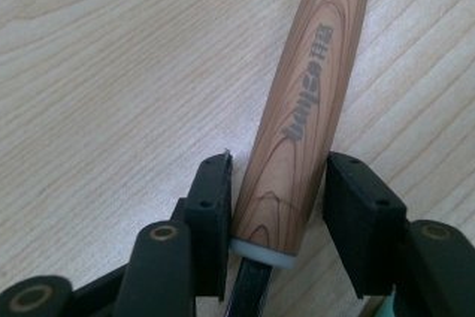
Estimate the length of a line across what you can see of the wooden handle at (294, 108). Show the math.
Physical size: about 2.0 cm
Endpoints: (268, 101), (337, 121)
Size in the image = sqrt((337 - 268)^2 + (121 - 101)^2) = 72 px
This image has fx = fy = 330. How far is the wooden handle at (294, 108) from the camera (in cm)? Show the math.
Distance from the camera = focal length * physical size / size in the image = 330 * 2.0 / 72 = 9.2 cm
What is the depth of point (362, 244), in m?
0.073
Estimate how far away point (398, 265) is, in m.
0.070
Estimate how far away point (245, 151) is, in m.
0.116
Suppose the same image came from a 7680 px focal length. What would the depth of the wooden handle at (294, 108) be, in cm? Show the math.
Distance from the camera = focal length * physical size / size in the image = 7680 * 2.0 / 72 = 213.3 cm
